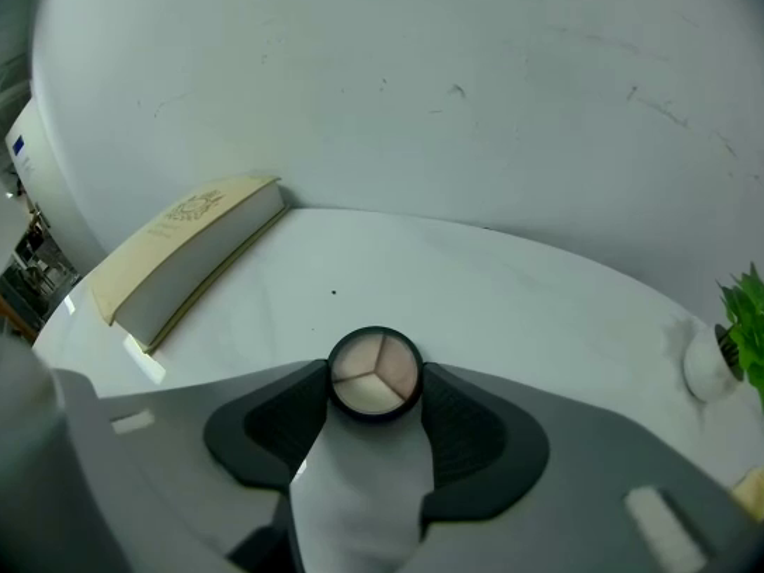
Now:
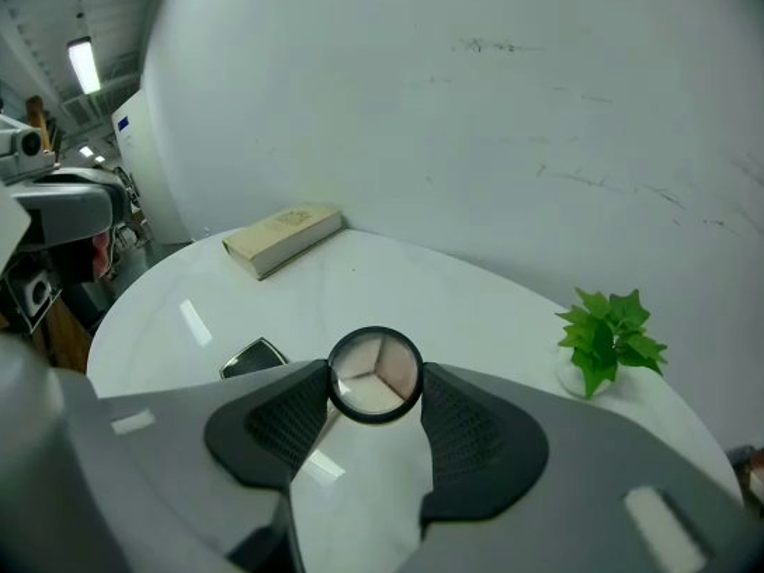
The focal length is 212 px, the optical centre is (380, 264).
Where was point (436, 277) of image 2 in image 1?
[493, 278]
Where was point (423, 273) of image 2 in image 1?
[469, 273]
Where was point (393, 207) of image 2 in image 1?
[383, 155]
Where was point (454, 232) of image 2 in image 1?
[498, 193]
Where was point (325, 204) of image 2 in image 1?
[248, 174]
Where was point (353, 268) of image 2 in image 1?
[330, 289]
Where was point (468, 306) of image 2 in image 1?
[569, 325]
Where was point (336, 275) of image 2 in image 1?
[299, 313]
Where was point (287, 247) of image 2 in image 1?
[184, 268]
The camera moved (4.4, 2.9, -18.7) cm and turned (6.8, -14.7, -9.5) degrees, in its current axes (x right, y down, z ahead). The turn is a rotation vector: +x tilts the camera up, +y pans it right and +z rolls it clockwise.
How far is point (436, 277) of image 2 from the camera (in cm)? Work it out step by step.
Same point in image 1: (493, 278)
Lens distortion: too large to triangulate
Depth ≈ 32.1 cm
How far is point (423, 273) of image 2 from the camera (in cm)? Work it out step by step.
Same point in image 1: (469, 273)
Lens distortion: small
With the camera's turn undone = (469, 273) rotated by (-6.8, 14.7, 9.5) degrees = (539, 324)
Shift in x = 539 − 423 = 116 px
Pixels from centre = 539 − 380 = 159 px
Depth = (focal length × move right − pixels from centre × move ahead) / shift = (212 × 4.4 − 159 × (-18.7)) / 116 = (932.8 − (-2973.3)) / 116 = 3906.1 / 116 = 33.7 cm
